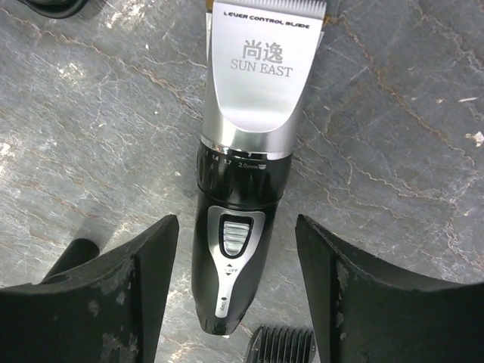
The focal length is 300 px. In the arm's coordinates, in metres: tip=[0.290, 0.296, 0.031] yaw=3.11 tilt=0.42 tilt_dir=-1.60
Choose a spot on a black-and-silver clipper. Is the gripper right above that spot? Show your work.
Black-and-silver clipper: at (262, 41)
Spot straight below the gripper: (236, 223)
Gap right in the image: about 0.009 m
Gap up in the image: about 0.082 m
Image right, in the arm's axes = (cos(yaw), sin(yaw)) = (cos(3.11), sin(3.11)) = (-1.000, 0.032)
Image up, in the arm's axes = (-sin(yaw), cos(yaw)) = (-0.032, -1.000)
Move = gap right * image right + gap up * image up = 0.009 * (-1.000, 0.032) + 0.082 * (-0.032, -1.000) = (-0.012, -0.082) m
Target = tip + move = (0.290, 0.296) + (-0.012, -0.082) = (0.278, 0.214) m
Length of the move = sqrt((-0.012)^2 + (-0.082)^2) = 0.083 m
Lined up (within 0.02 m)? 0.083 >= 0.02, so no
